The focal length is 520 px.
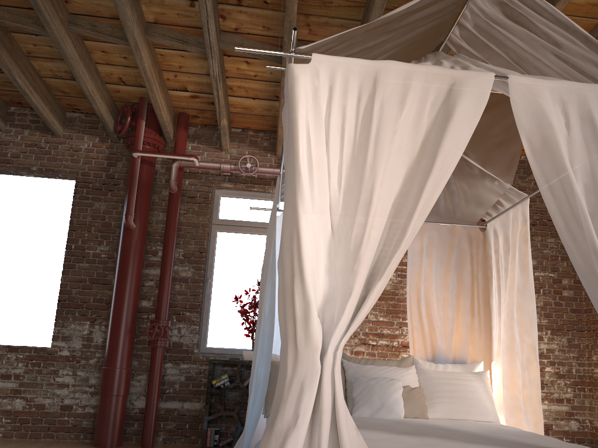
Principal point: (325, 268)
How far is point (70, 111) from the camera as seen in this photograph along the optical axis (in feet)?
18.0

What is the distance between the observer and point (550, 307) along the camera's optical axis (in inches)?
227

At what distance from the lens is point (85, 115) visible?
554 cm

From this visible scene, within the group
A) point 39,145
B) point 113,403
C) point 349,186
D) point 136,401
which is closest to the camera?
point 349,186

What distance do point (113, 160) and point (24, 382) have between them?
2.41 metres

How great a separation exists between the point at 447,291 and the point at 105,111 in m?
3.69

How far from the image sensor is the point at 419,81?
2132mm

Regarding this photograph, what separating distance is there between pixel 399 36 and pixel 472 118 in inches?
26.0

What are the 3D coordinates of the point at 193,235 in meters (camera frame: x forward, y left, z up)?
(5.45, 1.39, 0.34)

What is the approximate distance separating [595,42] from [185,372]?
14.4 ft

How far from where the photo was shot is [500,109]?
345cm

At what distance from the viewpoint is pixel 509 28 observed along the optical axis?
256cm

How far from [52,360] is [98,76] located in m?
2.76

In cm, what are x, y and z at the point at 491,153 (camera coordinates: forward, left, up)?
(363, -117, 81)

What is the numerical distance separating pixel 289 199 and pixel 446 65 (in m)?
1.07

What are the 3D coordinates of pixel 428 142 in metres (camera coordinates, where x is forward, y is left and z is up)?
(2.14, -0.43, 0.53)

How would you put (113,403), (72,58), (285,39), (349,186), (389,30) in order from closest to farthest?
(349,186) < (389,30) < (285,39) < (72,58) < (113,403)

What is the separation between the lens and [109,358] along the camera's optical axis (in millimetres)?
4851

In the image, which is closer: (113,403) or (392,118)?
(392,118)

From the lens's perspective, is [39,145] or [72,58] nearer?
[72,58]

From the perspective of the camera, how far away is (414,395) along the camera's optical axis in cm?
374

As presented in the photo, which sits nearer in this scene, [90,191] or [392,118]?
[392,118]

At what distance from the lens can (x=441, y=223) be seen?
4395 millimetres
